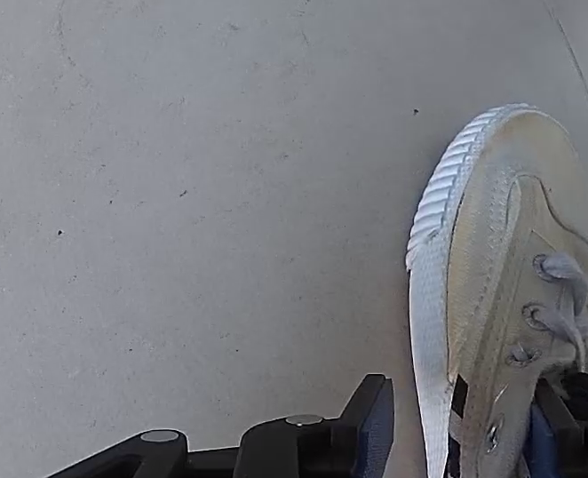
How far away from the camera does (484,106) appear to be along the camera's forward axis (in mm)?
304

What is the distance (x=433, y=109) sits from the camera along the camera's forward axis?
0.28 m

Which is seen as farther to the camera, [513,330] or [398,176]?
[398,176]

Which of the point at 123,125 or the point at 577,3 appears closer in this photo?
the point at 123,125

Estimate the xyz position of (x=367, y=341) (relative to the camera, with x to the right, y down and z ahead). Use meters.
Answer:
(0.024, 0.034, 0.217)

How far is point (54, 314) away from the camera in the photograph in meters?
0.16

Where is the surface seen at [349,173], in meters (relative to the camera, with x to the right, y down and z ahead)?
(0.020, -0.023, 0.239)

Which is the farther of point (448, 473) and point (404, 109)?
point (404, 109)

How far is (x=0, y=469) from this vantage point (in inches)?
5.57

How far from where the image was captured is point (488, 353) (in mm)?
191

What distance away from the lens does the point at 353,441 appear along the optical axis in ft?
0.34

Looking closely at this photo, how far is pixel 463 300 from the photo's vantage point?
0.639ft

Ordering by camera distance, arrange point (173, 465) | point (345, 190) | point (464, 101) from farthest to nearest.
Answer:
point (464, 101) > point (345, 190) > point (173, 465)

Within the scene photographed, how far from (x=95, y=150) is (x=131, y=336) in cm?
5.3

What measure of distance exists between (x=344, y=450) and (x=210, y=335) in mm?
89

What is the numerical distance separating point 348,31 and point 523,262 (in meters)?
0.12

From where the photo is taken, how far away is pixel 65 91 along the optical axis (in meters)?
0.18

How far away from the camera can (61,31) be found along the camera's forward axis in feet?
0.61

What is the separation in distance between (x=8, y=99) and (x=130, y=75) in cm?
4.1

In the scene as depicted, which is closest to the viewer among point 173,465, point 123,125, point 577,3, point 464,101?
point 173,465

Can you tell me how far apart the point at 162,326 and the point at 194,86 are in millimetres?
78

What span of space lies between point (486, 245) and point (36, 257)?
134 millimetres

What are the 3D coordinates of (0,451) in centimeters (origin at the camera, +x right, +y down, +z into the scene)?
(-7.2, 4.9, 14.3)
